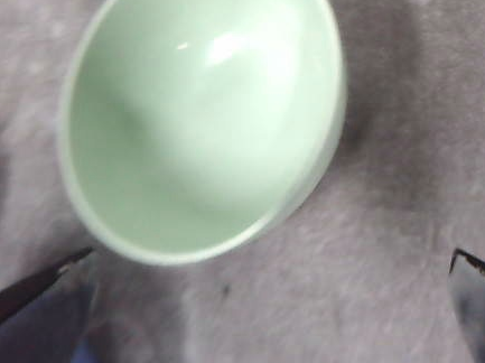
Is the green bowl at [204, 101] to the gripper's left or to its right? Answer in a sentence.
Measured against the claw, the green bowl at [204, 101] lies left.

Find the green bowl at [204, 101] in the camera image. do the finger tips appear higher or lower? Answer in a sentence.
The finger tips are lower in the camera image.

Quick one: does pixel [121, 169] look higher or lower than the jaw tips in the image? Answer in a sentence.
Pixel [121, 169] is higher in the image.

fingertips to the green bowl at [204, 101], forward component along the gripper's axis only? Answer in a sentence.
Depth-wise, along the approach, the green bowl at [204, 101] lies in front of the fingers by 5.7 in.

